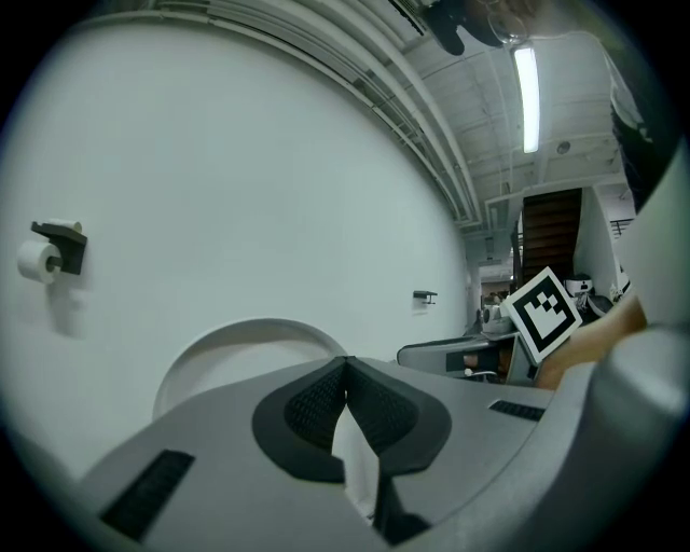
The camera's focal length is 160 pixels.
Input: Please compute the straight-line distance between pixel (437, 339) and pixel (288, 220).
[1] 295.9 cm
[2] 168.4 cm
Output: 2
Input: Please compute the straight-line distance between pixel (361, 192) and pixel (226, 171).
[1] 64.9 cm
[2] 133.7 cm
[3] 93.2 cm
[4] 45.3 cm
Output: 1
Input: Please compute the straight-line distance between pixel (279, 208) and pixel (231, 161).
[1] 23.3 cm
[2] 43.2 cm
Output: 1
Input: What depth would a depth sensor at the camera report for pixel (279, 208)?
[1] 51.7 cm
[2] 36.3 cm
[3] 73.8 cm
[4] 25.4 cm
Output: 1
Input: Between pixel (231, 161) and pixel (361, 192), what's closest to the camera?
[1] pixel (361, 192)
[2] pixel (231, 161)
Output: 2
